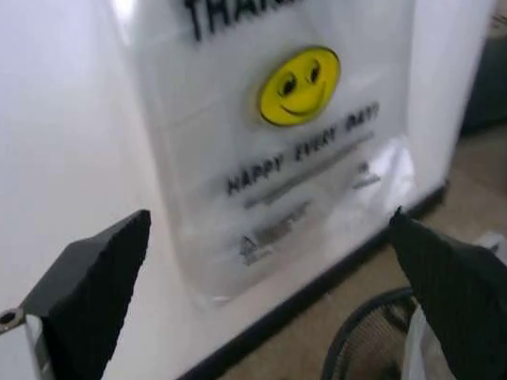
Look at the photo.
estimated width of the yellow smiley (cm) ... 6.6
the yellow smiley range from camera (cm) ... 35.3
